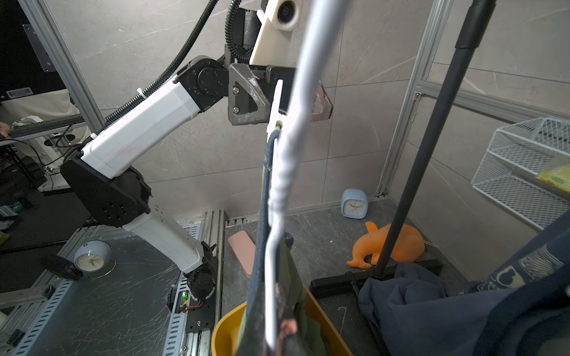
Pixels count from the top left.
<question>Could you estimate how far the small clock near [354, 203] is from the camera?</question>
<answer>Its depth is about 73.7 cm.</answer>
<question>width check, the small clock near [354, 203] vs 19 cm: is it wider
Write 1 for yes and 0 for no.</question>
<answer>0</answer>
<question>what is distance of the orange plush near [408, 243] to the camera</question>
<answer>Estimated at 58.1 cm.</answer>
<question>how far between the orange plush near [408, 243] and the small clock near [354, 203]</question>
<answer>roughly 20.6 cm</answer>
